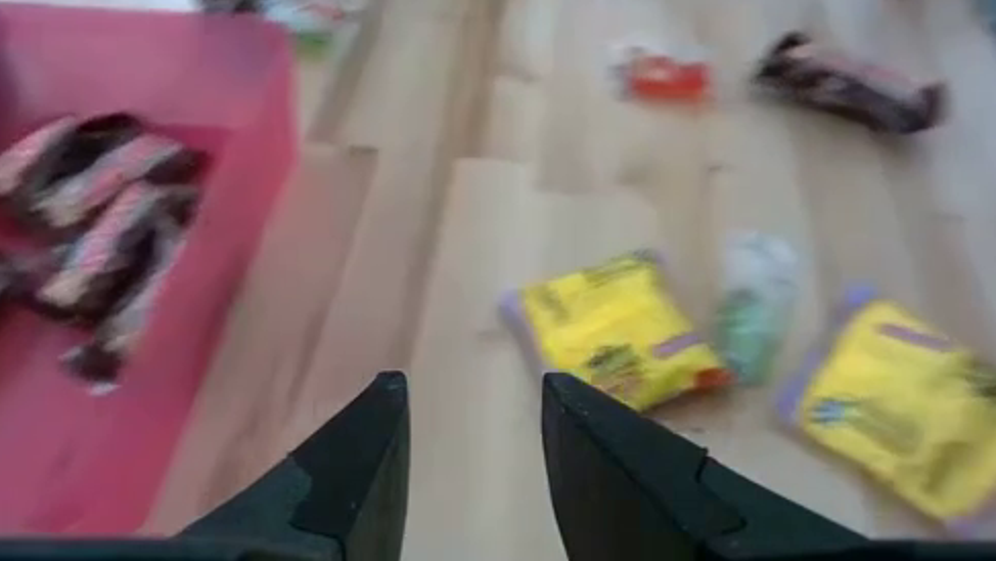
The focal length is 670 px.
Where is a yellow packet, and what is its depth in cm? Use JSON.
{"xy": [604, 328], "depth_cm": 27.4}
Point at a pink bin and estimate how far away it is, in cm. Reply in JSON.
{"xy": [9, 453], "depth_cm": 26.6}
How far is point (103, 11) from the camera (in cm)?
34.1
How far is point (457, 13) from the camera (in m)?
0.45
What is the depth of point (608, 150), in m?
0.36
